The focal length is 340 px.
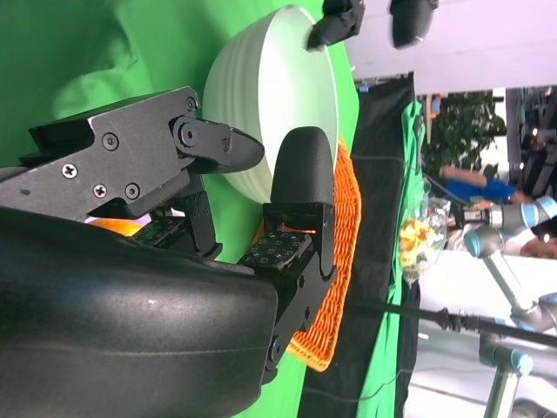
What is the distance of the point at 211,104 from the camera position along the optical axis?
0.883 ft

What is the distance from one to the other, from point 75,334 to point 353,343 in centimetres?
88.8

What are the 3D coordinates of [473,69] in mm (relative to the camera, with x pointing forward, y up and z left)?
(2326, 966, -1317)

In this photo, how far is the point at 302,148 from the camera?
0.180 m

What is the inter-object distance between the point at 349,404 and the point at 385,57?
2.264m

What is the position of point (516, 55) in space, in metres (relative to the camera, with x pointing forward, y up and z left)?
(2.176, 0.995, -1.516)

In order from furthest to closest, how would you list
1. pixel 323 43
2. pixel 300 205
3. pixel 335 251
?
pixel 335 251 > pixel 323 43 > pixel 300 205

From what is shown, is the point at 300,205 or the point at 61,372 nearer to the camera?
the point at 61,372

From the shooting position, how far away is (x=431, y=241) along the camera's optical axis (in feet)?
3.316

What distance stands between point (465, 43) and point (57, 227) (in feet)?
8.690

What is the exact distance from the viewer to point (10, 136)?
0.610 feet

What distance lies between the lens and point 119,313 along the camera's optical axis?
6.6 cm

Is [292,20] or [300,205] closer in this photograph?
[300,205]

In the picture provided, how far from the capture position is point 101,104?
0.753 ft

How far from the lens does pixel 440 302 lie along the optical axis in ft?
6.061

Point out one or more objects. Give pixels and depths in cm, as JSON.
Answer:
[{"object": "bowl", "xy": [278, 96], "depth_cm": 35.4}]

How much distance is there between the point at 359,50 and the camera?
2.363 m

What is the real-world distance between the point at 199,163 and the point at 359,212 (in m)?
0.462
